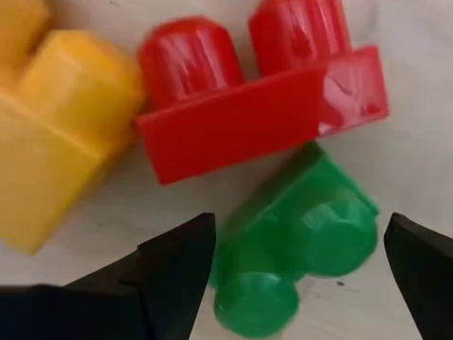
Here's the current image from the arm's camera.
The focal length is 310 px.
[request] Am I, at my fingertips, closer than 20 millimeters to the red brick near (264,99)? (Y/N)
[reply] N
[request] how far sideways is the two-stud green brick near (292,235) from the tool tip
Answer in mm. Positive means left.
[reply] 5
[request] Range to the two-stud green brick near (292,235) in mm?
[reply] 92
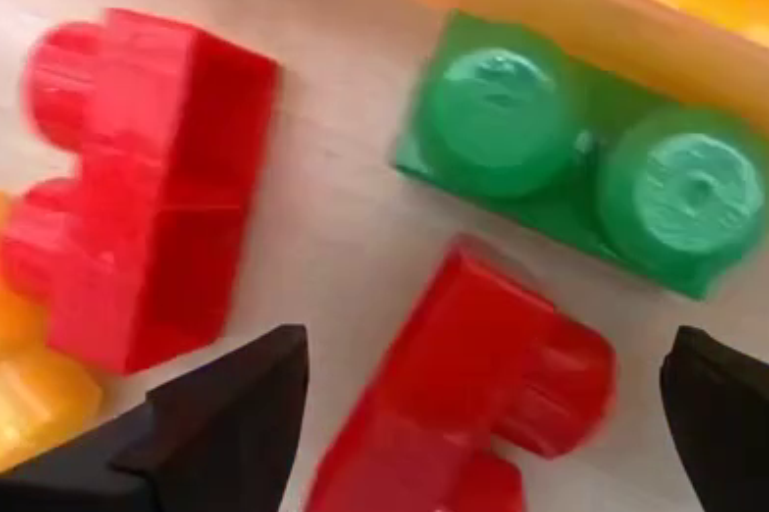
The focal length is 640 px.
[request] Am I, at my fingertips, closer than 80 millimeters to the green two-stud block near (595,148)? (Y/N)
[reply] Y
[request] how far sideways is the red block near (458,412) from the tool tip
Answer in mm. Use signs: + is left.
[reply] 5
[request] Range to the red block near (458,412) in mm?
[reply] 115
